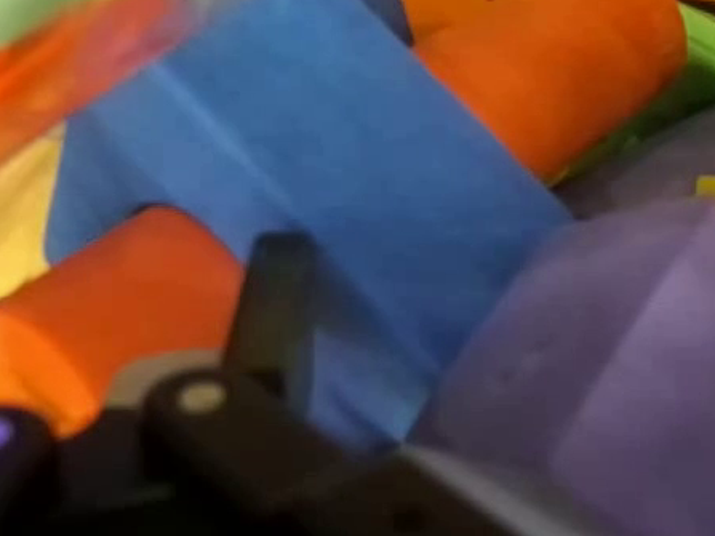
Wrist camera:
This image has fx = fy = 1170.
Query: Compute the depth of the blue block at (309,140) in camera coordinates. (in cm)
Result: 17.2 centimeters.
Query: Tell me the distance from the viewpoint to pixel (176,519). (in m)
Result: 0.113 meters.
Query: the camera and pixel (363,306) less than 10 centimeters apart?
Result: No.
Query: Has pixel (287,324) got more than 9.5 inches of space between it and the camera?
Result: No.
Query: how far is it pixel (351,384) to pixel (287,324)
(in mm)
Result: 41 millimeters.
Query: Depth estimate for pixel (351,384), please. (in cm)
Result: 17.2 centimeters.
